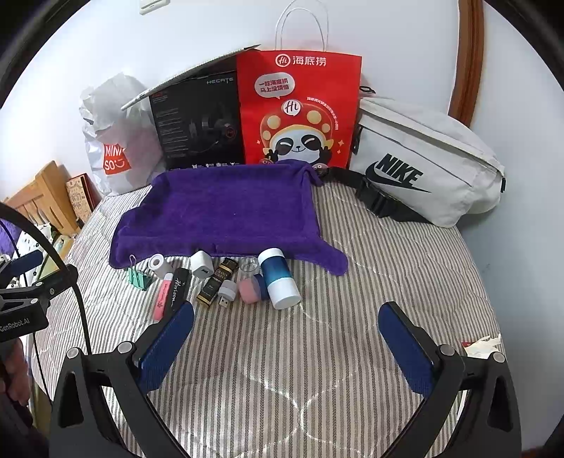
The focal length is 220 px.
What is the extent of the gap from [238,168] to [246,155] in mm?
38

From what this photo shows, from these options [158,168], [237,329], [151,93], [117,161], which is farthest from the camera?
[158,168]

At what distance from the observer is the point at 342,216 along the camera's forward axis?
380 millimetres

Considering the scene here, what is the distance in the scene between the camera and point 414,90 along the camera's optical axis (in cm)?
37.1

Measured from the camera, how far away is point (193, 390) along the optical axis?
188 mm

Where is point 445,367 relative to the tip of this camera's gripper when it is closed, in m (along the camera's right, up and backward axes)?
(0.055, -0.009, 0.079)

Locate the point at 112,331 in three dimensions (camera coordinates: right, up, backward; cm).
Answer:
(-25.9, -13.7, -22.3)

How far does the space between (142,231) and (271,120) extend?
0.322 m

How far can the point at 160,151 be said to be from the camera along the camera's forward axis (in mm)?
444

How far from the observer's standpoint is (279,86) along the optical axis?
32.9 centimetres

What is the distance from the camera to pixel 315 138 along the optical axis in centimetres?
40.1

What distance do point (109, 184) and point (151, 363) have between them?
0.566m

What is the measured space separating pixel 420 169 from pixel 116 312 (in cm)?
56.7

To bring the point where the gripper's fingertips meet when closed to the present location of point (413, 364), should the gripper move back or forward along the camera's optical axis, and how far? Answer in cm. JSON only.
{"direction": "back", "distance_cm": 6.5}

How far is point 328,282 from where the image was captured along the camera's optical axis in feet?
0.952

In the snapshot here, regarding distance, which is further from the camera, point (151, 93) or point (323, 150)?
point (323, 150)

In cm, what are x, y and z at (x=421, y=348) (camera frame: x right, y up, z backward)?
(5.1, -4.1, -6.2)

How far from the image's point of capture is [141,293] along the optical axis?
0.273 m

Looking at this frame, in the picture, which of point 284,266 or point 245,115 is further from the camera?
point 245,115

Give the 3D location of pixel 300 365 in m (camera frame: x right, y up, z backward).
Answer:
(0.016, -0.143, -0.216)

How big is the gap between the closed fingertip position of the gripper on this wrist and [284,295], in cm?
11.8

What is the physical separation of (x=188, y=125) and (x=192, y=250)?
28.8cm

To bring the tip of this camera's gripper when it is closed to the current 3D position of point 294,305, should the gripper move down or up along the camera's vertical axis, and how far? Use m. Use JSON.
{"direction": "down", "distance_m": 0.047}

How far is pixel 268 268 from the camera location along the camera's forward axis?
269 mm

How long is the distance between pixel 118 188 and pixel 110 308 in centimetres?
33.8

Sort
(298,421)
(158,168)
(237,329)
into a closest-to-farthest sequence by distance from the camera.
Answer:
(298,421) < (237,329) < (158,168)
